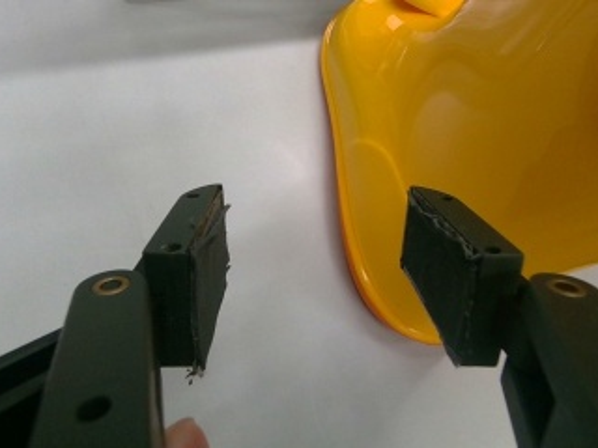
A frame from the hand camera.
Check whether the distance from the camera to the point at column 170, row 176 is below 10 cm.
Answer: No
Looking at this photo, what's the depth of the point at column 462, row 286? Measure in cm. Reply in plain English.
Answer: The point at column 462, row 286 has a depth from the camera of 8.1 cm.
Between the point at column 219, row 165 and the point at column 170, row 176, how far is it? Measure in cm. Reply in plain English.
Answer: Straight-line distance, the point at column 170, row 176 to the point at column 219, row 165: 2.2 cm.
